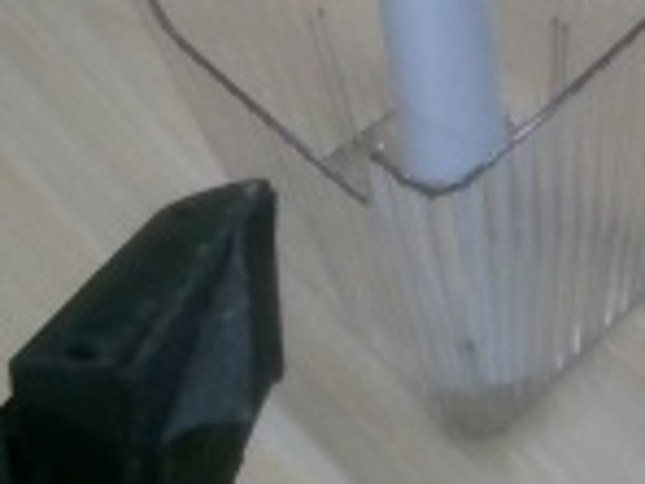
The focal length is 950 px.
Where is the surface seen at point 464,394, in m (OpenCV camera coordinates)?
(0.032, 0.033, 0.209)

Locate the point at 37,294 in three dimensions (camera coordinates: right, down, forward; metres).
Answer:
(-0.076, 0.014, 0.280)

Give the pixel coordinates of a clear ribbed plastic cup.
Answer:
[512, 63]

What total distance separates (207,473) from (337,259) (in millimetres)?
129

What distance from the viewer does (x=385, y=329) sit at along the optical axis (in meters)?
0.217

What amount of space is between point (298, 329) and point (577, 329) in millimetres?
76

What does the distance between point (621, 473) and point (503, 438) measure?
0.095ft

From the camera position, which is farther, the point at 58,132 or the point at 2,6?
the point at 2,6

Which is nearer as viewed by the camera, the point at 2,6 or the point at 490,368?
the point at 490,368

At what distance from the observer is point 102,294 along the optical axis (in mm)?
80

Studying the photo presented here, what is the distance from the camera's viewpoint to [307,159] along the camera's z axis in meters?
0.176

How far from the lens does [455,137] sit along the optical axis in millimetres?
202

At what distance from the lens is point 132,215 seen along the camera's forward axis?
0.951ft

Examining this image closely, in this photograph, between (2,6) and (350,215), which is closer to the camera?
(350,215)

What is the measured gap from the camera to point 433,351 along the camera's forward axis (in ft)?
0.660

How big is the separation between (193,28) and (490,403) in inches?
4.28

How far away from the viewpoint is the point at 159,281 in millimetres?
80

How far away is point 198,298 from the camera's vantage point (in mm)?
80
